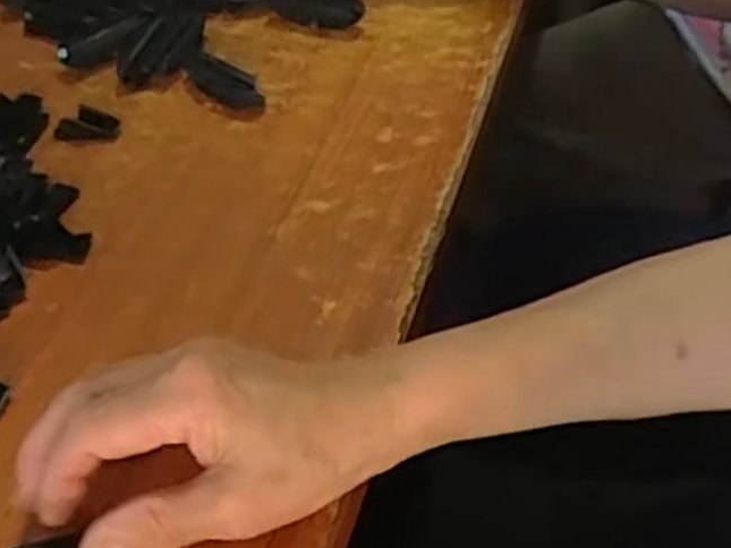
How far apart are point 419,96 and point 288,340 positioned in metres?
0.217

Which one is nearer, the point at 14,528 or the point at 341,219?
the point at 14,528

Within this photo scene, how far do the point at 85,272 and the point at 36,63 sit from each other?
0.741 ft

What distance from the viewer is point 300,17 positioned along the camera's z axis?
657 mm

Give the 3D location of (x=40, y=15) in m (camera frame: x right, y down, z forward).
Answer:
(-0.239, -0.190, 0.654)

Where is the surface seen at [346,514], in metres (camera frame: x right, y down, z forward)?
(-0.008, 0.097, 0.363)

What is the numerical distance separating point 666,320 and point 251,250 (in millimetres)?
223

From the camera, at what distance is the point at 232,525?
0.331 meters

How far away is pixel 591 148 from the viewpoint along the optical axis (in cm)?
83.3

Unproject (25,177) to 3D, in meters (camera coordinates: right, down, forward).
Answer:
(-0.204, -0.058, 0.537)

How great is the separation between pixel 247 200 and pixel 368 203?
0.234 feet

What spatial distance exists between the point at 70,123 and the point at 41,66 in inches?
3.42

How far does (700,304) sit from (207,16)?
44.4 cm

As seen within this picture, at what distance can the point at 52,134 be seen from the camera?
0.577 meters

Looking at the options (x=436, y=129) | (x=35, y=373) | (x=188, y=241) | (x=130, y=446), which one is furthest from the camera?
(x=436, y=129)

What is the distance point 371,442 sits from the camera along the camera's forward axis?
0.346m

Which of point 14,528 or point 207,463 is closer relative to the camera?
point 207,463

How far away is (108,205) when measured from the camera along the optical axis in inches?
20.55

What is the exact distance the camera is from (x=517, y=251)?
3.034 feet

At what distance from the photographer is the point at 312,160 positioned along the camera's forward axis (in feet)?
1.798

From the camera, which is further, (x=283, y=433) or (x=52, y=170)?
(x=52, y=170)

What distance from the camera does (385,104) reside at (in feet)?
1.910

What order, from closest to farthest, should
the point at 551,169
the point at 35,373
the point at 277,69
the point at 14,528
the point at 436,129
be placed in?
the point at 14,528 → the point at 35,373 → the point at 436,129 → the point at 277,69 → the point at 551,169
